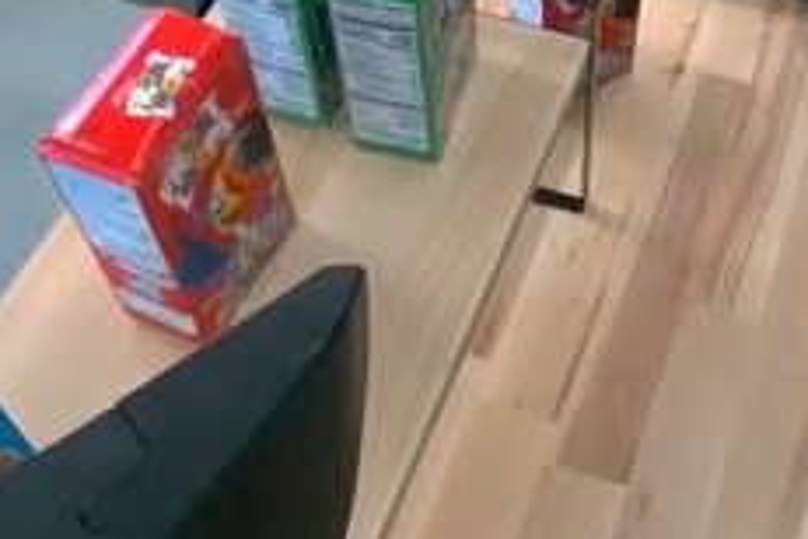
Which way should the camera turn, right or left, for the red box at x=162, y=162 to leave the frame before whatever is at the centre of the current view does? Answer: right
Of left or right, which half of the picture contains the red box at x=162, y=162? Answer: left
